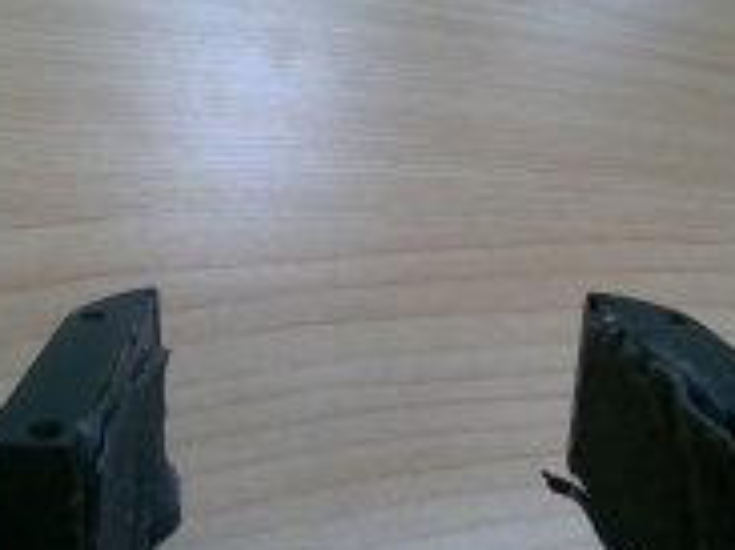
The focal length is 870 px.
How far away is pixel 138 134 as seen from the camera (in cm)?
17.1

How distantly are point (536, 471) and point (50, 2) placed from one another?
0.14 metres

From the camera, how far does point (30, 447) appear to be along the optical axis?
2.58 inches

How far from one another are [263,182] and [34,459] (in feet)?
0.36

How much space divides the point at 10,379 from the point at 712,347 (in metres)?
0.10

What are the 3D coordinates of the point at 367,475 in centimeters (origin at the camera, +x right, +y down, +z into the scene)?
(0.0, 3.1, 13.2)

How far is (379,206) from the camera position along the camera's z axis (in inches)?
6.95

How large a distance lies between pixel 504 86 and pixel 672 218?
52 mm

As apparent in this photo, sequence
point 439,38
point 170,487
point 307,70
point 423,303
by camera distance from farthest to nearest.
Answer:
point 439,38
point 307,70
point 423,303
point 170,487

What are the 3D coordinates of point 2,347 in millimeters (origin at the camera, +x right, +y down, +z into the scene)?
(-56, 11, 129)

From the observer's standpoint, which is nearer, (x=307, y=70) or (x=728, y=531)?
(x=728, y=531)

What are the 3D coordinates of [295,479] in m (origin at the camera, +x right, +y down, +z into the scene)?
(-0.011, 0.031, 0.128)

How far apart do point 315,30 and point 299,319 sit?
9.2cm

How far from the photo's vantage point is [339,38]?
0.21m

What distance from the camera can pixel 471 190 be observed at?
18.8 centimetres

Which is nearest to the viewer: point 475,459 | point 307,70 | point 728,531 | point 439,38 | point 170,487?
point 728,531

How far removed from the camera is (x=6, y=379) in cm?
12.6

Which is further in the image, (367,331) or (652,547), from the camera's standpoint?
(367,331)

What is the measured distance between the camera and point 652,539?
87 millimetres

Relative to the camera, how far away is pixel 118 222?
0.504ft

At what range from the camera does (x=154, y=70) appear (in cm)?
18.7

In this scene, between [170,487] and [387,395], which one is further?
[387,395]
